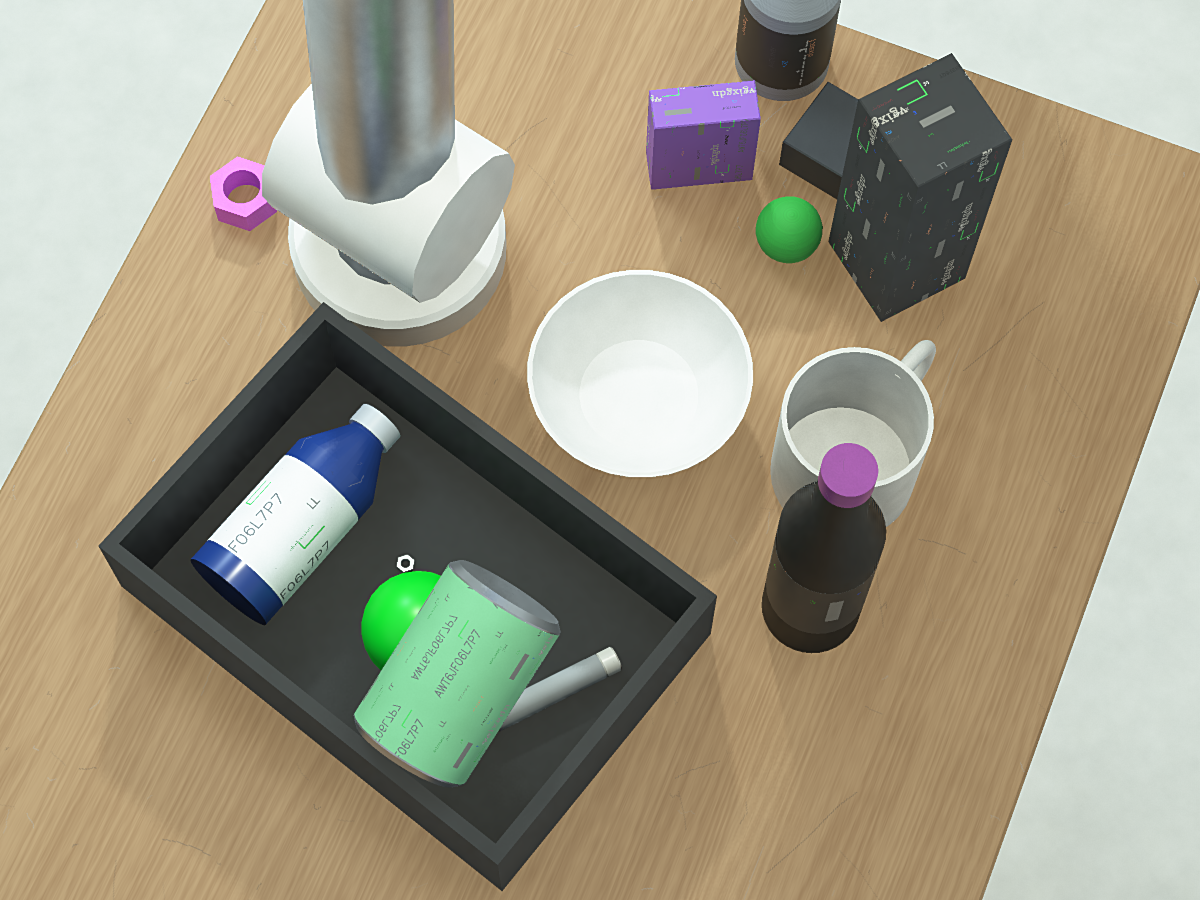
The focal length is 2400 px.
1. How far would I have to move to get from the nut at pixel (235, 179) to the mug at pixel (860, 414) in a straight line? (Unit: meters)
about 0.43 metres
2. What's the z-distance of the mug at pixel (860, 414) from the camera? (Unit: meters)
about 1.51 metres
3. Depth of the nut at pixel (235, 179) from the viewer? (Unit: meters)
about 1.56 metres
4. What is the distance between the marker at pixel (564, 685) and point (895, 200), measured point to point? (Unit: meters)
about 0.35 metres
5. Can you see whether point (1172, 775) or point (1059, 467) is farther from the camera?
point (1172, 775)
6. Please estimate how far the ball at pixel (789, 229) lies from point (488, 271). (Unit: meters)
about 0.19 metres
